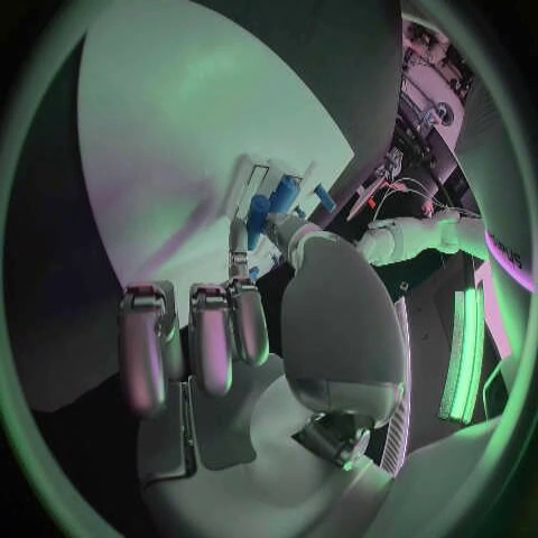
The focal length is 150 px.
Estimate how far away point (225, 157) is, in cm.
10.2
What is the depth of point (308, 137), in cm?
14.0
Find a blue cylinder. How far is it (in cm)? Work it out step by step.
Position in the image: (285, 195)
Edges: (275, 190), (293, 201)
Size in pixels = √((293 - 275)² + (201 - 190)²) = 21 px
True size ≈ 2.1 cm
Depth = focal length × true size / size in pixels = 150 × 2.1 / 21 = 15.0 cm
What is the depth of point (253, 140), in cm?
10.6
